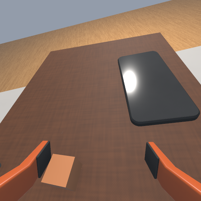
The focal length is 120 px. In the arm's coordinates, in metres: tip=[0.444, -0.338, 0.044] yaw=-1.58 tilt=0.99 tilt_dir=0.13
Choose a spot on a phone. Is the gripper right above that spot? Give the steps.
Phone: pixel (154, 91)
Going straight down, the gripper lands at: (101, 156)
Error right in the picture ≈ 0.066 m
Error up in the picture ≈ 0.070 m
Picture right, in the arm's axes = (cos(yaw), sin(yaw)) = (cos(-1.58), sin(-1.58)) = (-0.009, -1.000)
Picture up, in the arm's axes = (-sin(yaw), cos(yaw)) = (1.000, -0.009)
Move = error right × picture right + error up × picture up = 0.066 × (-0.009, -1.000) + 0.070 × (1.000, -0.009) = (0.069, -0.067) m
New position = tip + move = (0.444, -0.338) + (0.069, -0.067) = (0.513, -0.405) m
Distance to move = √(0.069² + (-0.067)²) = 0.096 m
Lined up (within 0.02 m)? 0.096 ≥ 0.02, so no
